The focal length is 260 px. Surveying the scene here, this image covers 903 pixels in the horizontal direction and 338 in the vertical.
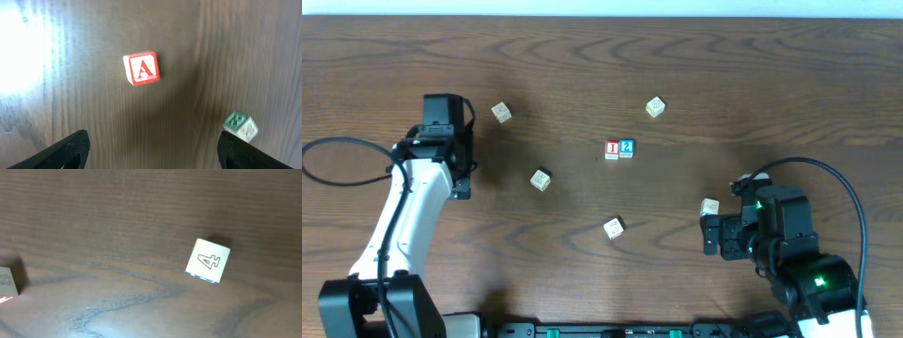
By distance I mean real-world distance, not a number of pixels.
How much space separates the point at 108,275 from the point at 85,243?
0.041 metres

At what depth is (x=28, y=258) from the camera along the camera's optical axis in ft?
0.905

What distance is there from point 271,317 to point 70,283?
0.637 feet

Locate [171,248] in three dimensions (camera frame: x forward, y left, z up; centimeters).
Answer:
(24.8, -2.0, 0.4)

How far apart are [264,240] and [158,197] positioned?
0.360ft

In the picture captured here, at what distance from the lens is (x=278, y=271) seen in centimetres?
22.5

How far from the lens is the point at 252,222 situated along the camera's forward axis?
0.237 meters

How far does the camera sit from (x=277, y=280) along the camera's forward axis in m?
0.224

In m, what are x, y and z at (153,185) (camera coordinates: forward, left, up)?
(0.262, -0.004, 0.067)

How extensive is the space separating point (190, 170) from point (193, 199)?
0.030 metres

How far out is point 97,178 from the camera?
27.5 centimetres

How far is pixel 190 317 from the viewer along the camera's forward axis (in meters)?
0.234

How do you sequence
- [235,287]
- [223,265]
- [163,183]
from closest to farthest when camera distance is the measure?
[223,265] < [235,287] < [163,183]

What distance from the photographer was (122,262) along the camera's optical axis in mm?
256

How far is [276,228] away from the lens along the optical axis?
231 mm

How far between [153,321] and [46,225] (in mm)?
146

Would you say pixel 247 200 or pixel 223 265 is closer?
pixel 223 265

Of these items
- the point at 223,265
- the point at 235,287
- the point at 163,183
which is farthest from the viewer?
the point at 163,183

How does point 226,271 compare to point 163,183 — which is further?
point 163,183

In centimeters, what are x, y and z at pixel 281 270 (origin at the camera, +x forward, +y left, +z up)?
(22.4, -12.0, -1.6)

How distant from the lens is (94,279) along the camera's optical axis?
25.8cm

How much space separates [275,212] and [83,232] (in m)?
0.188

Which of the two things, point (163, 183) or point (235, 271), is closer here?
point (235, 271)
